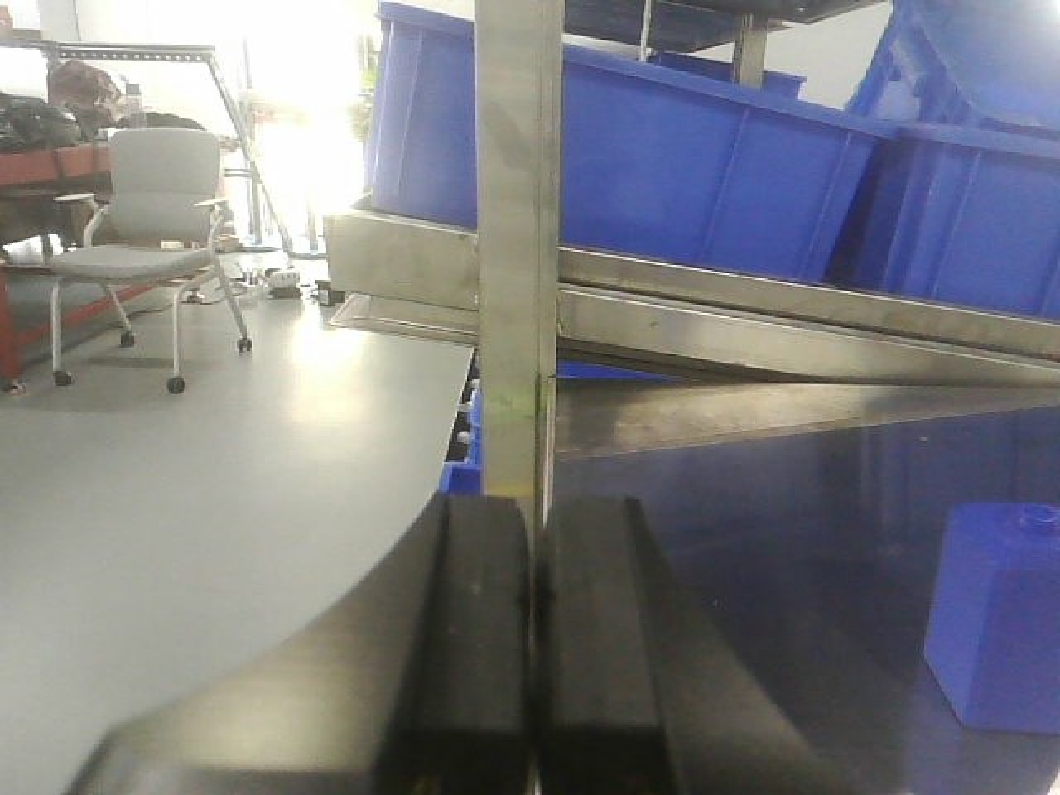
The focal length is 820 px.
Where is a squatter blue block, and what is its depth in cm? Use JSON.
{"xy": [991, 646], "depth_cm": 28.7}
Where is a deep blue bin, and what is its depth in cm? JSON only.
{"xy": [963, 231], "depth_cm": 70.4}
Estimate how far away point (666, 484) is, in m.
0.48
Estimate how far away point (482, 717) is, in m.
0.07
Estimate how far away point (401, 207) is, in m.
0.70
